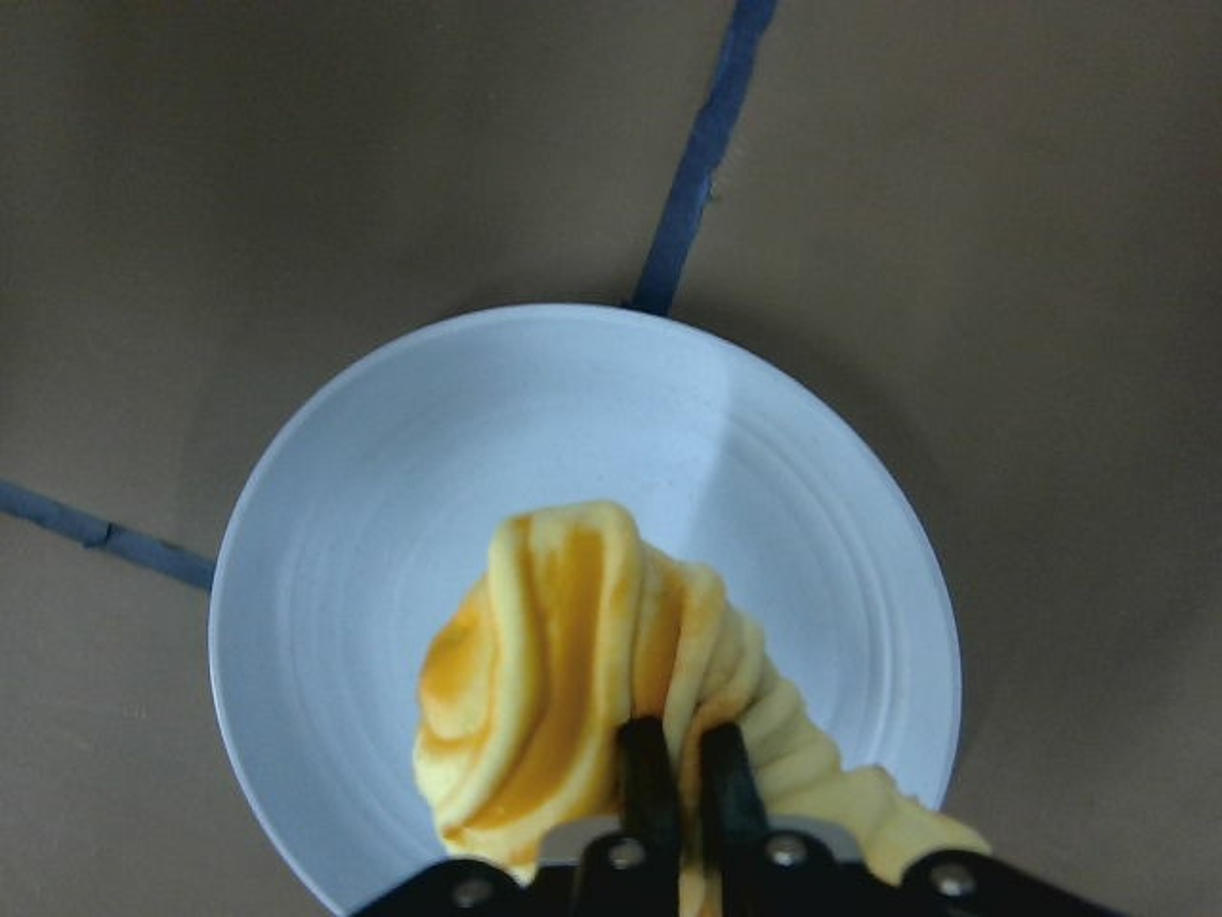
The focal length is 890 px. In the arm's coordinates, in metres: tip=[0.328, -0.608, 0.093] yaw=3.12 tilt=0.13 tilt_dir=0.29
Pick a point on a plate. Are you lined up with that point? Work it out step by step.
Plate: pixel (363, 554)
Where the gripper would land: (700, 617)
Gap right in the picture ~ -0.096 m
Gap up in the picture ~ 0.019 m
Picture right, in the arm's axes = (cos(yaw), sin(yaw)) = (cos(3.12), sin(3.12)) = (-1.000, 0.022)
Picture up, in the arm's axes = (-sin(yaw), cos(yaw)) = (-0.022, -1.000)
Move = gap right * picture right + gap up * picture up = -0.096 * (-1.000, 0.022) + 0.019 * (-0.022, -1.000) = (0.096, -0.021) m
New position = tip + move = (0.328, -0.608) + (0.096, -0.021) = (0.424, -0.629) m
Length of the move = sqrt(0.096**2 + (-0.021)**2) = 0.098 m
Lined up (within 0.02 m)? 0.098 >= 0.02, so no
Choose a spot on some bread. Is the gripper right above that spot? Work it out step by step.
Bread: pixel (573, 690)
Where the gripper would land: (700, 617)
Gap right in the picture ~ -0.016 m
Gap up in the picture ~ 0.022 m (measured parallel to the ground, though from here the point appears below the landing spot)
Picture right, in the arm's axes = (cos(yaw), sin(yaw)) = (cos(3.12), sin(3.12)) = (-1.000, 0.022)
Picture up, in the arm's axes = (-sin(yaw), cos(yaw)) = (-0.022, -1.000)
Move = gap right * picture right + gap up * picture up = -0.016 * (-1.000, 0.022) + 0.022 * (-0.022, -1.000) = (0.016, -0.022) m
New position = tip + move = (0.328, -0.608) + (0.016, -0.022) = (0.344, -0.630) m
Length of the move = sqrt(0.016**2 + (-0.022)**2) = 0.027 m
Lined up (within 0.02 m)? 0.027 >= 0.02, so no
